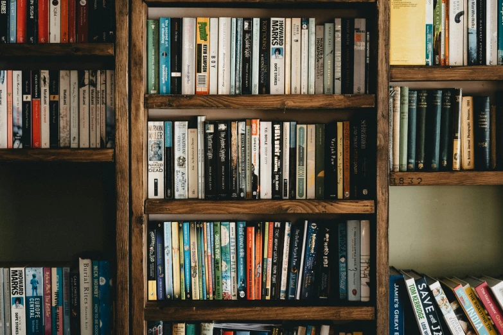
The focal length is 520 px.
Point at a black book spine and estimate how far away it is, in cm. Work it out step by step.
Pixel: (445, 131)
Endpoints: (444, 170), (446, 90)
Apparent span = √((446 - 444)² + (170 - 90)²) = 80 px
Physical span ≈ 20.6 cm
Depth = focal length · physical span / apparent span = 520 · 20.6 / 80 = 133.9 cm
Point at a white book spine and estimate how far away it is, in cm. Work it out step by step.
Pixel: (365, 260)
Endpoints: (365, 220), (365, 300)
Apparent span = 300 - 220 = 80 px
Physical span ≈ 20.5 cm
Depth = focal length · physical span / apparent span = 520 · 20.5 / 80 = 133.2 cm
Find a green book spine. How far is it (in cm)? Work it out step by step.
Pixel: (403, 128)
Endpoints: (403, 171), (405, 86)
Apparent span = √((405 - 403)² + (171 - 86)²) = 85 px
Physical span ≈ 21.9 cm
Depth = focal length · physical span / apparent span = 520 · 21.9 / 85 = 134.0 cm
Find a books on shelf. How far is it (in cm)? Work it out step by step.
Pixel: (261, 159)
Endpoints: (149, 159), (370, 159)
Apparent span = 370 - 149 = 221 px
Physical span ≈ 57.0 cm
Depth = focal length · physical span / apparent span = 520 · 57.0 / 221 = 134.1 cm
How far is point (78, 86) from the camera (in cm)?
134.0
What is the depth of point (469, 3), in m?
1.33
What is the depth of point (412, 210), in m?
1.49
